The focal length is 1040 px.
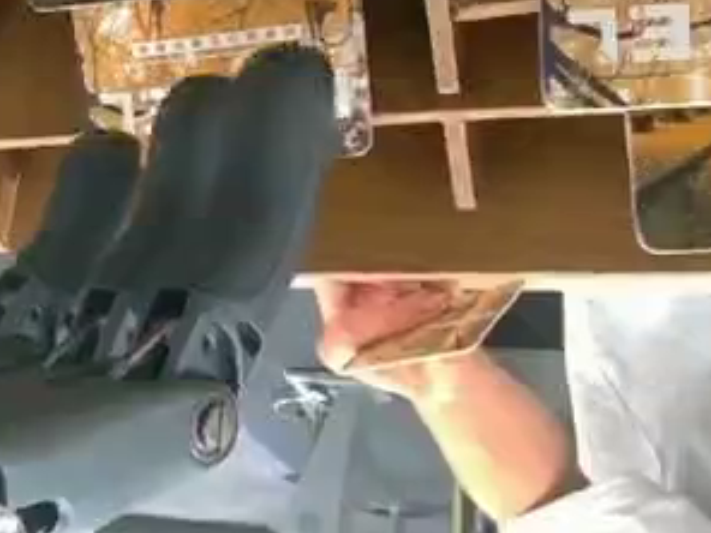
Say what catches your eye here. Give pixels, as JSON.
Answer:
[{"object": "hotel card", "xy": [226, 49]}]

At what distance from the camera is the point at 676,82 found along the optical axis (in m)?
0.170

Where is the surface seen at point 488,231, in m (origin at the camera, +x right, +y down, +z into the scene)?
(0.025, -0.007, 0.216)

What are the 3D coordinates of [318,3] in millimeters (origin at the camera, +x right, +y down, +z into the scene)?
(-7, -48, 190)

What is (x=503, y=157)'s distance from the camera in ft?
0.730

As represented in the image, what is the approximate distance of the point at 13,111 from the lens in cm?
21.1

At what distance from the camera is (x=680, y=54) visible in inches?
6.67

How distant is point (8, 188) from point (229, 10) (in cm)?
7.6

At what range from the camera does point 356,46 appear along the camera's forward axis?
193mm

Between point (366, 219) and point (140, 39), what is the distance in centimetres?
6.1

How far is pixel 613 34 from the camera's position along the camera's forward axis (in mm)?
172

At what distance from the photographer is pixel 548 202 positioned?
216mm

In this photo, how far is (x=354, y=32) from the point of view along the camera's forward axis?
192 millimetres
